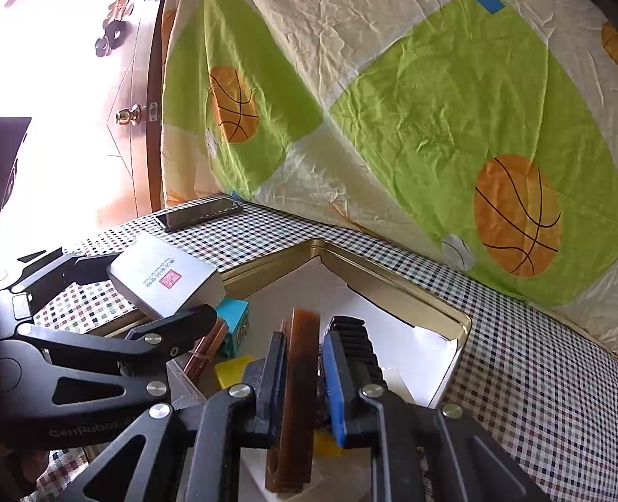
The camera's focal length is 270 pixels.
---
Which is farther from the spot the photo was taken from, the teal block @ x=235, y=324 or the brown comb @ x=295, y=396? The teal block
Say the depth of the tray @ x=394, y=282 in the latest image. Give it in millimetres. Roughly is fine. About 256 mm
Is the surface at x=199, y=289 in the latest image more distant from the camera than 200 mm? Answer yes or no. No
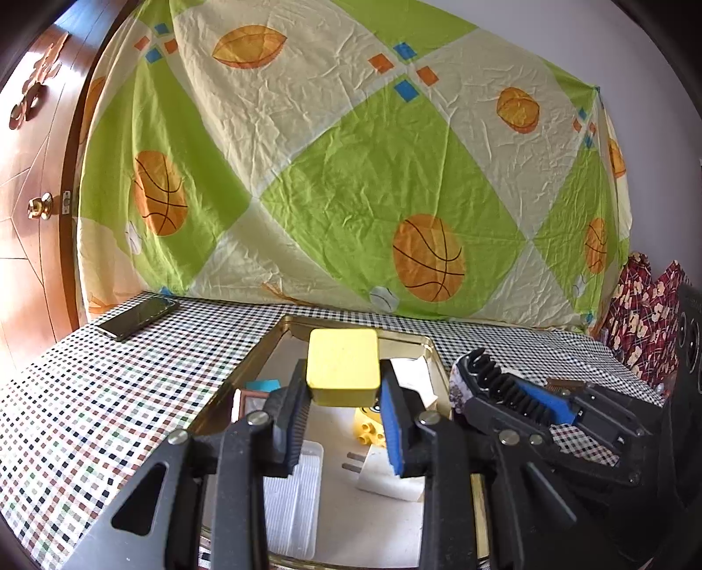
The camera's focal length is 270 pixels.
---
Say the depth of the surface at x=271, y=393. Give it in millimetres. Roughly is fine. About 95 mm
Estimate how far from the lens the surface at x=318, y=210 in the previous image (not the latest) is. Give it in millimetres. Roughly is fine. About 457 mm
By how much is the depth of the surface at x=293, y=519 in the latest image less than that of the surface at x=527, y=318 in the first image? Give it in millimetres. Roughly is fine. 173 mm
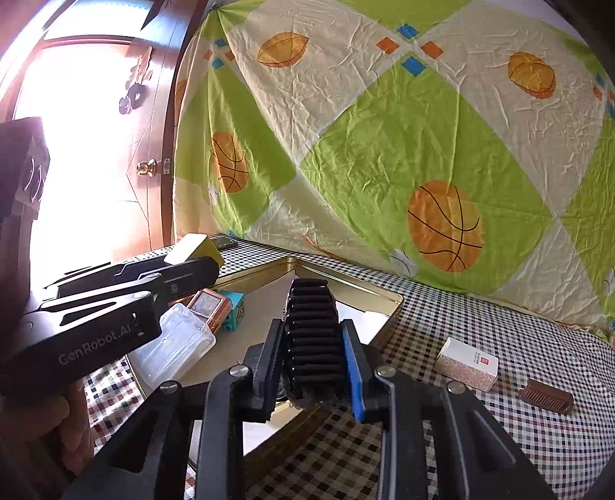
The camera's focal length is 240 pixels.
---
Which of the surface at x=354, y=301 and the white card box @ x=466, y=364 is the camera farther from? The surface at x=354, y=301
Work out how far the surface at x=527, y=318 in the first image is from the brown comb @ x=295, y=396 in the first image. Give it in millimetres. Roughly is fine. About 387 mm
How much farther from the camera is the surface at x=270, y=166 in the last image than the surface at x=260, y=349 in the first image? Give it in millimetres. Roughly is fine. 293 mm
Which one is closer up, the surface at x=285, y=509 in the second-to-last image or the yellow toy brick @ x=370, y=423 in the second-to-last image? The surface at x=285, y=509 in the second-to-last image
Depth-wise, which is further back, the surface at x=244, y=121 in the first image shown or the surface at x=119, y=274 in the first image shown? The surface at x=244, y=121 in the first image shown
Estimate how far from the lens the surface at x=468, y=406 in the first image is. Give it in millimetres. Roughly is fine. About 170 mm
